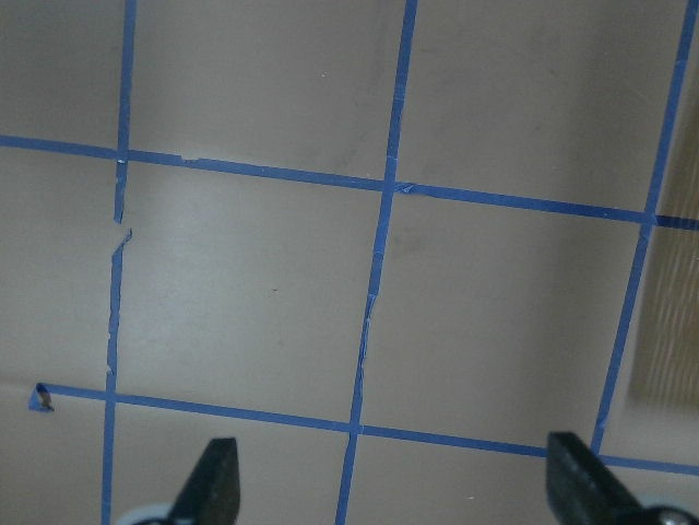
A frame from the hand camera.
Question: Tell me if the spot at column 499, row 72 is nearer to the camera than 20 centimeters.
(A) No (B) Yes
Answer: A

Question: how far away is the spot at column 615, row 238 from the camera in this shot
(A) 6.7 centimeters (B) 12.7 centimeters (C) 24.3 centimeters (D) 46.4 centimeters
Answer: D

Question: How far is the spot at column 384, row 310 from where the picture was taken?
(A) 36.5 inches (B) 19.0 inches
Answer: B

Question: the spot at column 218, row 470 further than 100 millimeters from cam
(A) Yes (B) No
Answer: A

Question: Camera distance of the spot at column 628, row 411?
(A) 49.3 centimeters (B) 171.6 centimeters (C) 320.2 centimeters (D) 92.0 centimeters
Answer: A

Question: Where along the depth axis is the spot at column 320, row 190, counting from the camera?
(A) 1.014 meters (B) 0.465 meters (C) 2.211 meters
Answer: B

